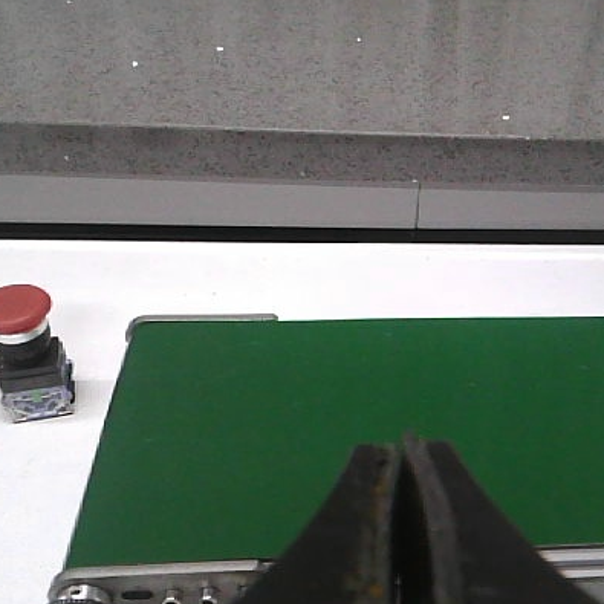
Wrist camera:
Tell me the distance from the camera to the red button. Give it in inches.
~16.0 inches.

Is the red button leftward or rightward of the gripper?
Left.

